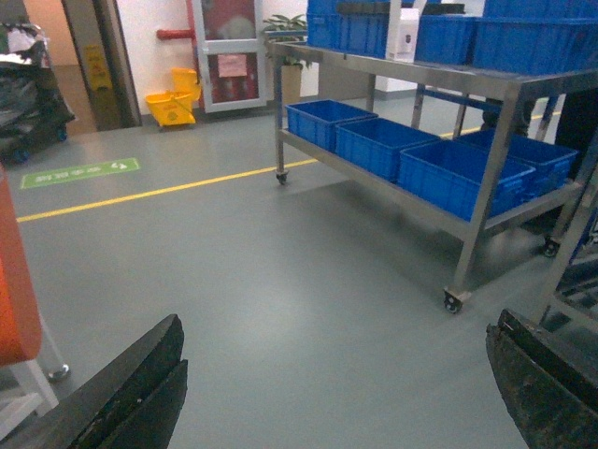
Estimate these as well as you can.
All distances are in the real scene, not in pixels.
* **spatial distance point (390, 152) to point (309, 44):** 98 cm
* **point (75, 373) distance from lens:** 129 cm
* **viewer distance to point (469, 181):** 136 cm
* **direct distance point (75, 373)–point (84, 393):** 150 cm
* **point-to-point distance point (535, 77)–point (379, 30):** 72 cm
* **point (309, 44) vs point (379, 30) closest:** point (379, 30)
* **estimated depth of point (84, 393):** 7 cm
* **point (535, 77) distance to camera:** 120 cm
